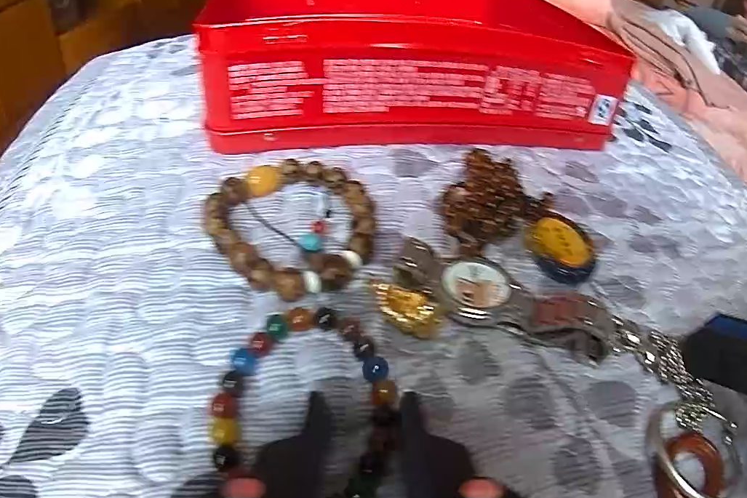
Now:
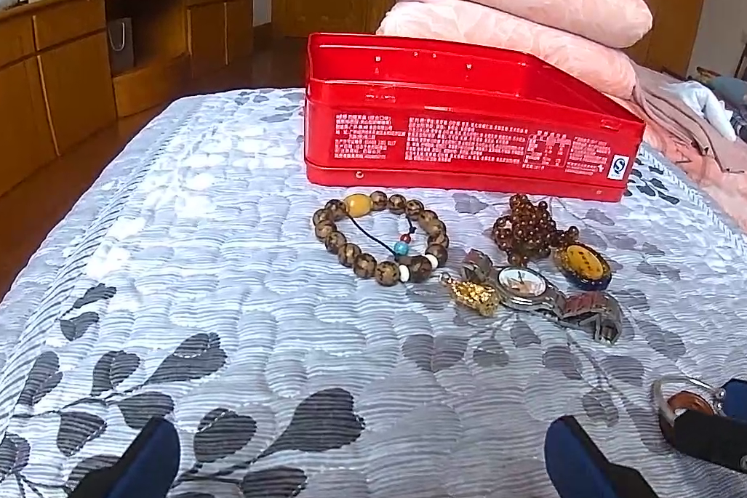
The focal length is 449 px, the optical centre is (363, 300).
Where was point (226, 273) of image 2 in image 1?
[95, 298]
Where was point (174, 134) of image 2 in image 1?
[73, 105]
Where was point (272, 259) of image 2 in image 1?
[150, 270]
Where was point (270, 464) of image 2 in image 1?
out of view
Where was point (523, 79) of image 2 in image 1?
[484, 4]
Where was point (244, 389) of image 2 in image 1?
[109, 472]
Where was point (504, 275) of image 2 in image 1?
[452, 274]
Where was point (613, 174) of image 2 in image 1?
[596, 117]
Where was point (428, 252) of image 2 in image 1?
[348, 246]
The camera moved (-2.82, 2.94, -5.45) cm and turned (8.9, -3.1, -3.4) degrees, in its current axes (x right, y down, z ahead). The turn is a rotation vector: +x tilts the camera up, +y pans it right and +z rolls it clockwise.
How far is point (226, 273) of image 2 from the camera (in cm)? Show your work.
Match in image 1: (95, 298)
Lens distortion: too large to triangulate
Depth by eye ≈ 20.6 cm
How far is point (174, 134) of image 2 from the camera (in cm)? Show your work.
Match in image 1: (73, 105)
Lens distortion: too large to triangulate
Depth by eye ≈ 33.7 cm
